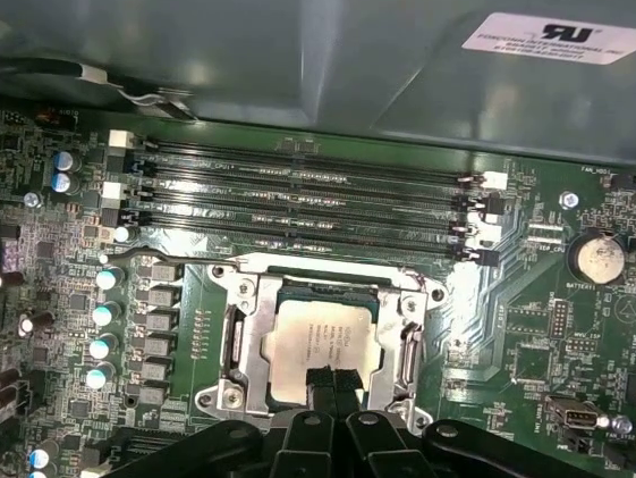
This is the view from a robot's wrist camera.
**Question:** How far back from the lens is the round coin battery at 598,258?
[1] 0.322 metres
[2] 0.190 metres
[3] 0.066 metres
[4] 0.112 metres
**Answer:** [2]

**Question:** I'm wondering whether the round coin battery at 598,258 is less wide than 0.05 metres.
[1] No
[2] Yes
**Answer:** [2]

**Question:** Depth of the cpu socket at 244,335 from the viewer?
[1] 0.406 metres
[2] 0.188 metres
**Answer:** [2]

